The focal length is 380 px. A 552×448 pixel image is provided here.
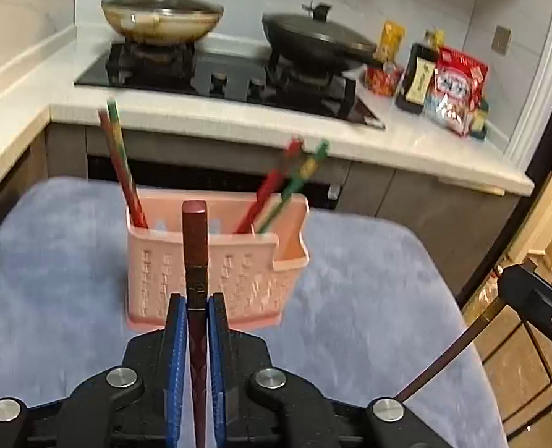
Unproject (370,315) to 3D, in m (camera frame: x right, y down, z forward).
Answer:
(0.135, 0.126, 0.511)

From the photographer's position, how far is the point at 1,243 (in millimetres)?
414

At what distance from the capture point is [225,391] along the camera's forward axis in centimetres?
7.7

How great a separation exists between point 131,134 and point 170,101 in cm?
11.2

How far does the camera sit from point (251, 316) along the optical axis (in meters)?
0.433

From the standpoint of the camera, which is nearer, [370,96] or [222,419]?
[222,419]

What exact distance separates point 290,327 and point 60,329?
10.70 inches

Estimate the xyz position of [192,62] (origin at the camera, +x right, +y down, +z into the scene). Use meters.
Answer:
(-0.222, -0.456, 0.986)

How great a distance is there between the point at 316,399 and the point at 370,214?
0.931 metres

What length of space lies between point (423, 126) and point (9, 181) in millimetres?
1074

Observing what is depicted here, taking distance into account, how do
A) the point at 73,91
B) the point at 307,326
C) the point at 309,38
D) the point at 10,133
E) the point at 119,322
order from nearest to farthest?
1. the point at 119,322
2. the point at 307,326
3. the point at 10,133
4. the point at 73,91
5. the point at 309,38

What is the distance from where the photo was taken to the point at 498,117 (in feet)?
3.725

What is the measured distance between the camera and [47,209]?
491mm

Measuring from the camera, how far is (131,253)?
32.6 centimetres

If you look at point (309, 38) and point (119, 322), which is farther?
point (309, 38)

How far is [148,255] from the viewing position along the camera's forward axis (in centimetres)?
33.0

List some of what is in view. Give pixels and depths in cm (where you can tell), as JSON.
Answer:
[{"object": "pink perforated plastic utensil caddy", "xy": [216, 274]}, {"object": "dark red lacquered chopstick", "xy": [196, 248]}, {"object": "grey-blue plush mat", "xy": [48, 311], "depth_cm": 36.6}]

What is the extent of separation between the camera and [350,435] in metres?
0.072
